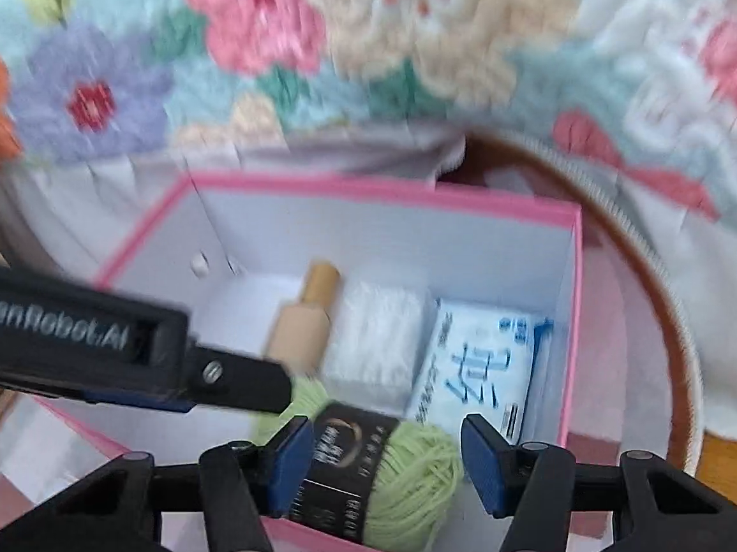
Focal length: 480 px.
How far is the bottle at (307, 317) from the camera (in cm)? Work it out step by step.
True size ~ 3.7 cm
Endpoints: (282, 307), (330, 326)
Size in the image = sqrt((330 - 282)**2 + (326 - 307)**2) = 52 px
Depth = focal length * true size / size in the image = 480 * 3.7 / 52 = 34.2 cm
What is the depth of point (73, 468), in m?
0.295
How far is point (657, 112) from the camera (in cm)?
17.9
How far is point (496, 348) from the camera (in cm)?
29.8
